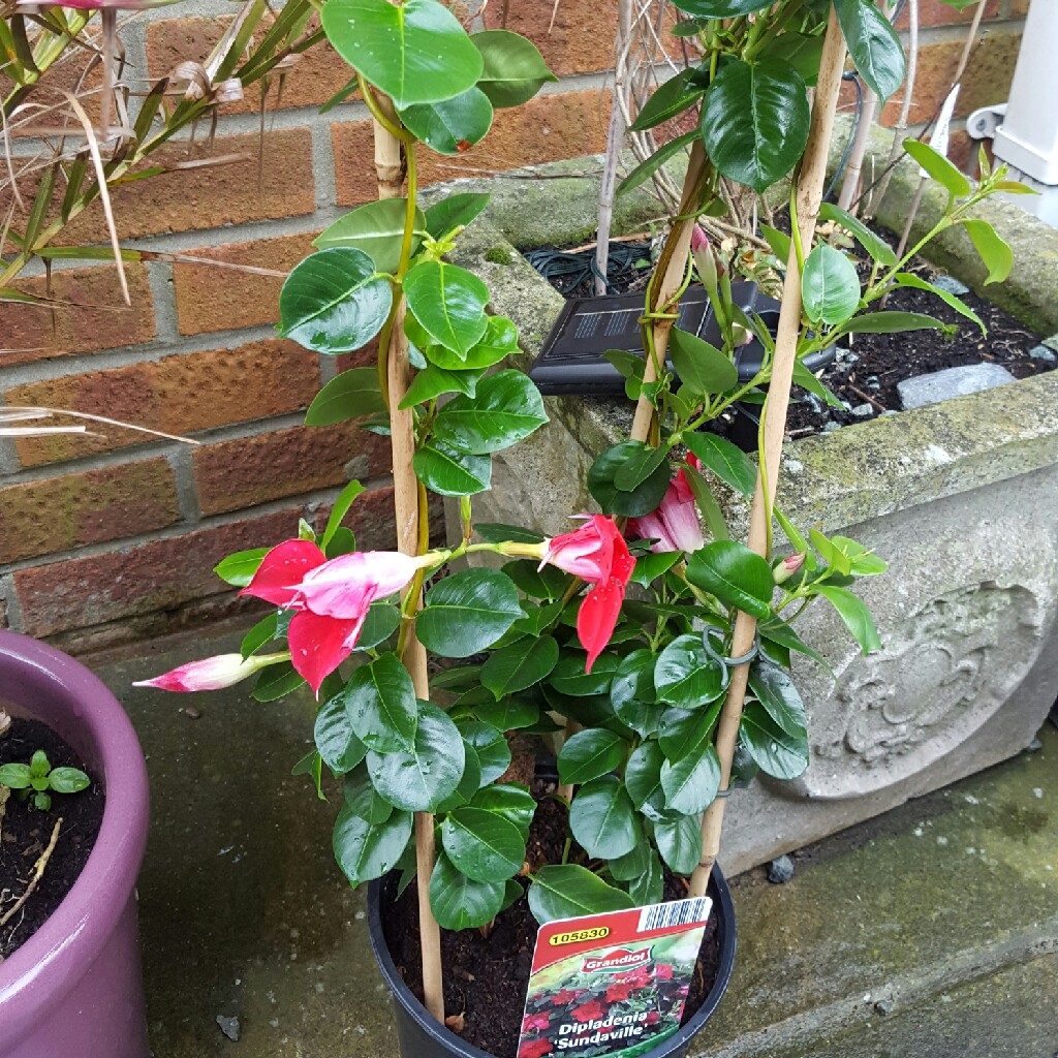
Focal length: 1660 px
Now determine: the brick seen at (174,395) or the green leaf seen at (755,121), which is farther from the camera?
brick

How long is the brick seen at (174,395) physically? In inches, please. Digits only.
9.4

Tell me the width of the pink flower seen at (327,599) in the real world. In inches, please. Digits only.
2.5

What would a ruler say the red flower seen at (600,571) is, lengthwise? In inches, please. Digits only.
2.6

1 inch wide hole, the green leaf seen at (755,121) pass or not
No.

From the camera's point of view, is the bamboo cane seen at (411,547) or the small rock seen at (952,384) farther away?
small rock

